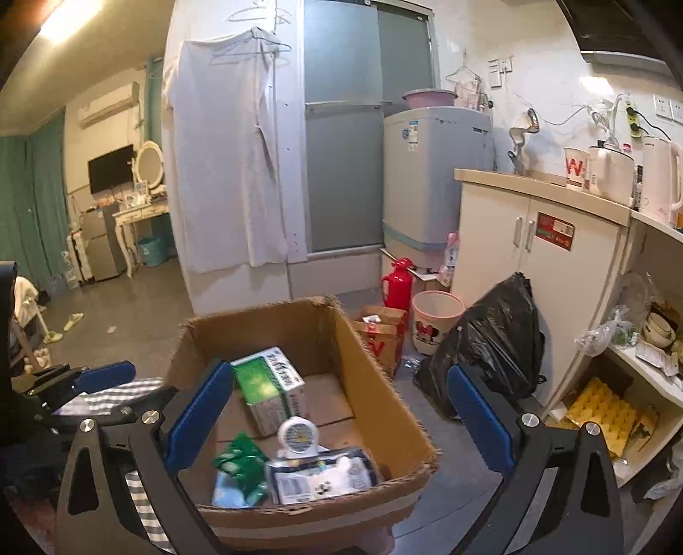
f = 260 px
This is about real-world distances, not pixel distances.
[request] How far does the spot at pixel (x=387, y=193) sit from the spot at pixel (x=300, y=269)?
[reply] Approximately 0.67 metres.
[request] What depth does the camera see the spot at pixel (x=473, y=86) at?
[reply] Approximately 1.04 metres.
[request] The spot at pixel (x=387, y=193): more than 0.93 metres from the lens or not?
[reply] Yep.
[request] Could you tell me how far apart the spot at pixel (x=199, y=436) and the spot at pixel (x=212, y=297) really are?
[reply] Approximately 1.51 metres.
[request] In this image, which is closer: the spot at pixel (x=290, y=284) or the spot at pixel (x=199, y=436)?
[reply] The spot at pixel (x=199, y=436).
[request] Is the spot at pixel (x=212, y=297) less than 1 metre out from the lens?
[reply] Nope.
[request] The spot at pixel (x=130, y=293) is how far from the camera?
[reply] Approximately 1.82 metres.
